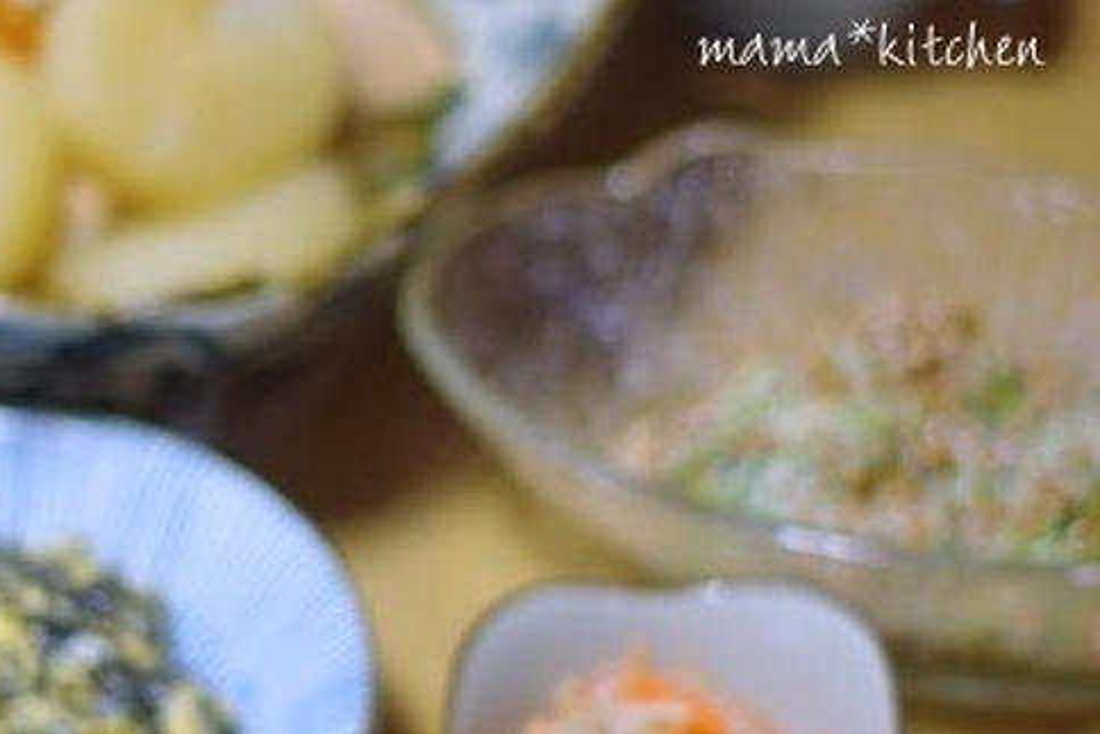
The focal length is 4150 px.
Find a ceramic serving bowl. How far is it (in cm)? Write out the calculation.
Pixel: (689, 641)
Edges: (457, 664), (889, 678)
Apparent size = √((889 - 457)² + (678 - 664)²) = 432 px
Real size ≈ 8.4 cm
Distance = focal length × real size / apparent size = 4150 × 8.4 / 432 = 80.7 cm
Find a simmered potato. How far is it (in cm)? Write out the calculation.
Pixel: (192, 62)
Edges: (46, 94), (330, 30)
Apparent size = √((330 - 46)² + (94 - 30)²) = 291 px
Real size ≈ 6.4 cm
Distance = focal length × real size / apparent size = 4150 × 6.4 / 291 = 91.3 cm
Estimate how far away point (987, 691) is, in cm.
83.3
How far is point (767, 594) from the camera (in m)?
0.813
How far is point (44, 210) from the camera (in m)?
0.898
